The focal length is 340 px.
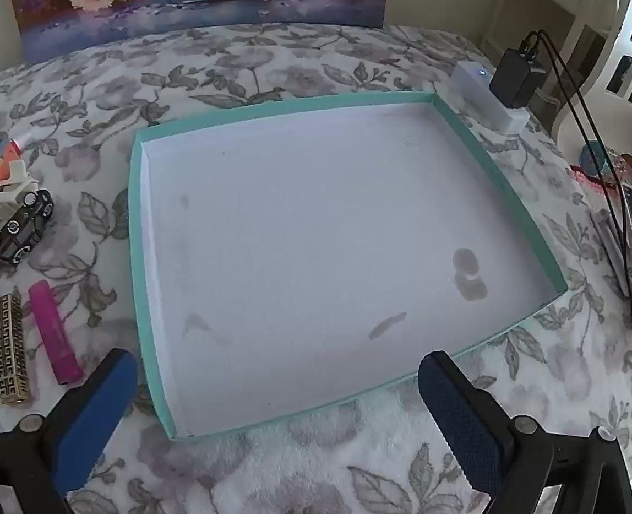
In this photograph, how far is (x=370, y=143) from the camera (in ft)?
0.95

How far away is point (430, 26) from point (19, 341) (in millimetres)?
730

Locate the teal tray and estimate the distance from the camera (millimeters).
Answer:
(150, 282), 199 millimeters

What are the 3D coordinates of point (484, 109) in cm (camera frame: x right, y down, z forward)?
(21.2, -17.7, 35.2)

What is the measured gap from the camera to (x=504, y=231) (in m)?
0.26

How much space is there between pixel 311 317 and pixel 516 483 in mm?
166

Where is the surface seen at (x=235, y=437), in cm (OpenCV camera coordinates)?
(-4.3, 10.3, 16.8)

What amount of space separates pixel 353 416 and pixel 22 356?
0.23 meters

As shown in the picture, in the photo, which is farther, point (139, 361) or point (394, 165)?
point (394, 165)

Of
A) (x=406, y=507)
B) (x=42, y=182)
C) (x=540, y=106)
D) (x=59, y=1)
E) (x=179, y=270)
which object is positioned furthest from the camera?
(x=540, y=106)

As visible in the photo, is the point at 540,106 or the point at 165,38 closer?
the point at 165,38

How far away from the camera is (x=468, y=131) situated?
11.10 inches

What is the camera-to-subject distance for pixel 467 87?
362mm

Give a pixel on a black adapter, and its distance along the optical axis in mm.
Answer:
(513,81), 298 mm

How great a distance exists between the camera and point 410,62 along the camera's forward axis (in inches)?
15.30

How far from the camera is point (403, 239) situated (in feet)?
0.80

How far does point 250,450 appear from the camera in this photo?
16.6 cm

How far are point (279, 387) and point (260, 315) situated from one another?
4.6 centimetres

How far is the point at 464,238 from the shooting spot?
0.25 m
